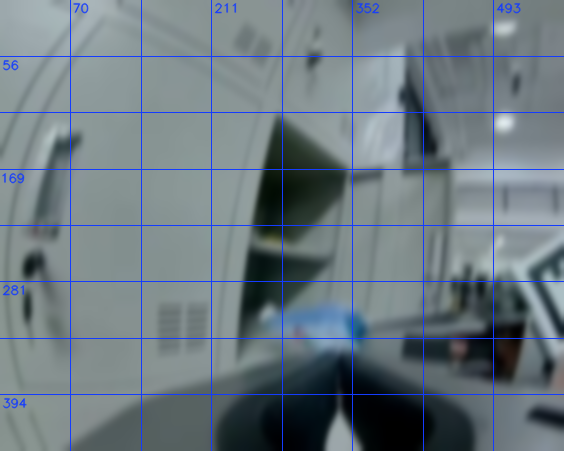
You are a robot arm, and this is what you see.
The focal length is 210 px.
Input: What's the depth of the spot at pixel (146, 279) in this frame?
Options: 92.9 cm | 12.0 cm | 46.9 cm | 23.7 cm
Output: 23.7 cm
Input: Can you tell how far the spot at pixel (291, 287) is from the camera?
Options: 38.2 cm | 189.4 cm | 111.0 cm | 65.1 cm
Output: 65.1 cm
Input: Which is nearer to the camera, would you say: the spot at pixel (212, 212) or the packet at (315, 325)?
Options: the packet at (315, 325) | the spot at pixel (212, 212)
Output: the packet at (315, 325)
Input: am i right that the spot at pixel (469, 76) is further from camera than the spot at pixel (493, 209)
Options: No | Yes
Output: No
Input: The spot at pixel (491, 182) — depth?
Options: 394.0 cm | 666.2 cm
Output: 394.0 cm
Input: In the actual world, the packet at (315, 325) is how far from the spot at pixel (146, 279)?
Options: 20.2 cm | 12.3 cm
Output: 20.2 cm
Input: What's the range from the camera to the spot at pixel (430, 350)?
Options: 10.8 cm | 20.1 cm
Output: 10.8 cm
